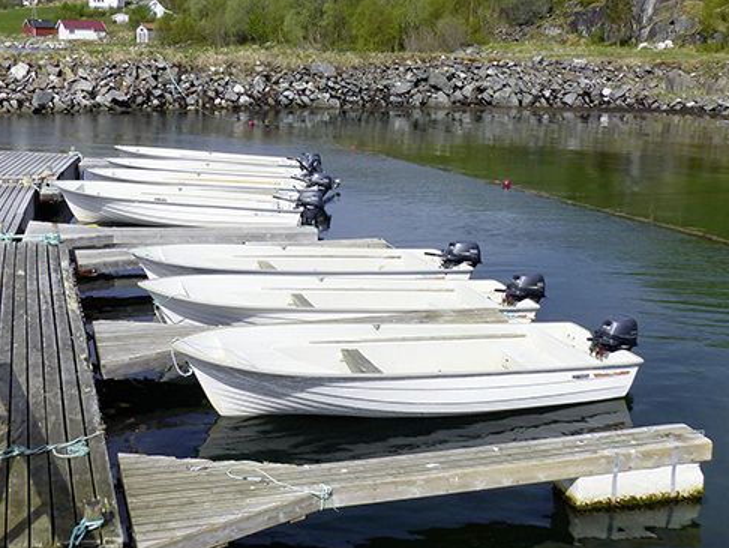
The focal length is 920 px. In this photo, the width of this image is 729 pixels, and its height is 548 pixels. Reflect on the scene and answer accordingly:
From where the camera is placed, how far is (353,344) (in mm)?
12228

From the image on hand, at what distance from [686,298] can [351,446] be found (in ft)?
32.8

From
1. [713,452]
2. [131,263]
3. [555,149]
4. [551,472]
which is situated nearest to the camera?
[551,472]

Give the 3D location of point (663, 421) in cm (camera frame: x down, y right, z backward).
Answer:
(197, 402, -1247)

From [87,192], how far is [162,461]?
546 inches

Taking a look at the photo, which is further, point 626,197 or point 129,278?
point 626,197

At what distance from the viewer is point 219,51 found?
71.9 meters

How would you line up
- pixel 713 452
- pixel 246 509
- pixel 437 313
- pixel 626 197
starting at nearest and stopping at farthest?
pixel 246 509 < pixel 713 452 < pixel 437 313 < pixel 626 197

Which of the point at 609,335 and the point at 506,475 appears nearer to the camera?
the point at 506,475

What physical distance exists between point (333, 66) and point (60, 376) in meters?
55.8

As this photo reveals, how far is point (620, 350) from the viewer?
12629mm

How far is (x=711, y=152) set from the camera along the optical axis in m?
42.9

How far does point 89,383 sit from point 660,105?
59.7 m

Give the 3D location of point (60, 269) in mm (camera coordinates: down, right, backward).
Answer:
(-74, -4888, -14681)

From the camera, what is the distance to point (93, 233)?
61.4ft

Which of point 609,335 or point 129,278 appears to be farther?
point 129,278

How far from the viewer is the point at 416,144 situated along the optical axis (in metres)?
42.3

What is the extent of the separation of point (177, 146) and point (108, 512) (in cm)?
3213

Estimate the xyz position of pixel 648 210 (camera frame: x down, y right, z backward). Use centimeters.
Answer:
(-191, 860, -2797)

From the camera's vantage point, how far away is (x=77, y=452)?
801 centimetres

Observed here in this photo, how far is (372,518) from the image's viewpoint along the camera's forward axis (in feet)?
31.2

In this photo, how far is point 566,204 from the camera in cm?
2859

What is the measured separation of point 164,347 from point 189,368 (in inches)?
19.5
